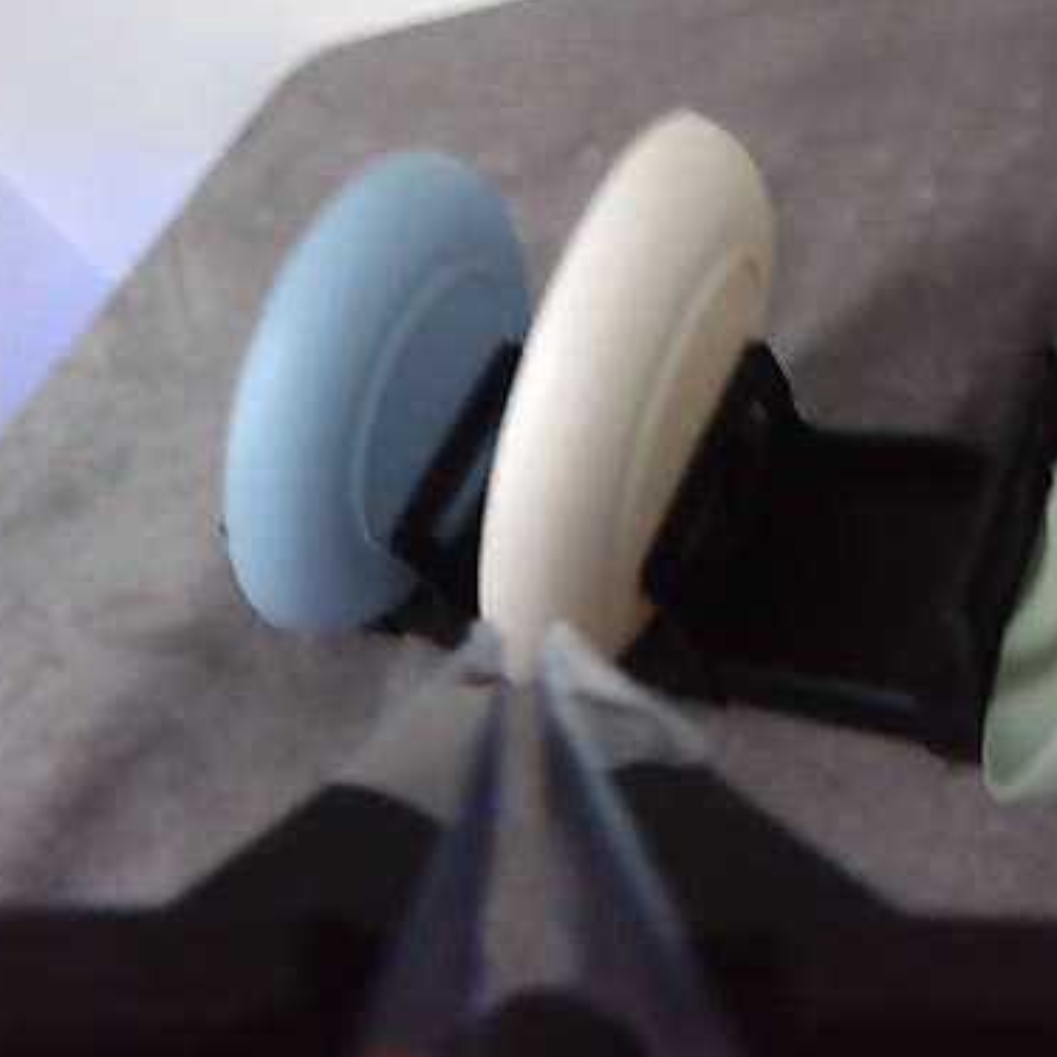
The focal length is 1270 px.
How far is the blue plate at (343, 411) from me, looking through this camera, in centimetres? 44.7 cm
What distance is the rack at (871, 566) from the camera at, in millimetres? 459 mm
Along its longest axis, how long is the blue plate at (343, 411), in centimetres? 18.7 cm
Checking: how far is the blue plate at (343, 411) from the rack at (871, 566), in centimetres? 19.7 cm
